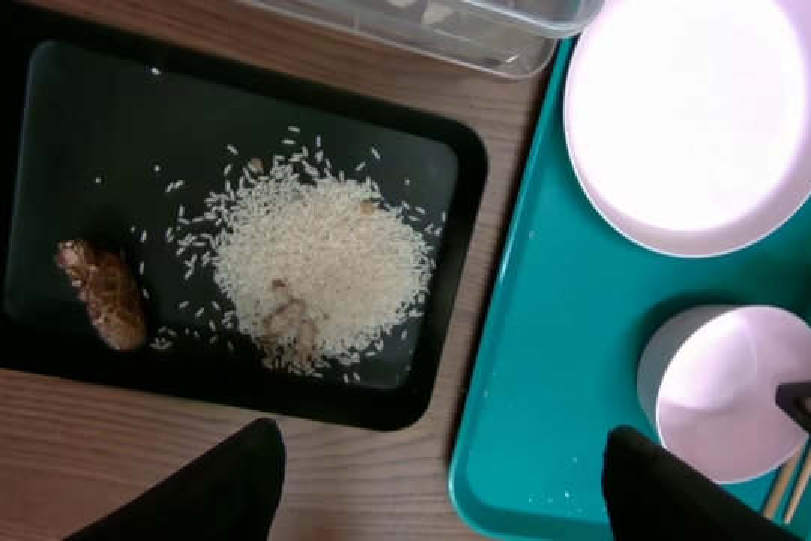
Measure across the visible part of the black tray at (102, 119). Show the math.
Actual size ~ 20.0 cm
Edge pixels: (169, 393), (230, 62)
Apparent size = sqrt((230 - 169)**2 + (393 - 62)**2) = 337 px
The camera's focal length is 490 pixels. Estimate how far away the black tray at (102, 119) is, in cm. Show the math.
Distance from the camera = focal length * actual size / apparent size = 490 * 20.0 / 337 = 29.1 cm
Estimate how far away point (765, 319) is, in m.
0.330
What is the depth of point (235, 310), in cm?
30.3
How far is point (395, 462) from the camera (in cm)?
34.0
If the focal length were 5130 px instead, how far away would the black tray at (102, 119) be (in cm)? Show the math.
Distance from the camera = focal length * actual size / apparent size = 5130 * 20.0 / 337 = 304.5 cm
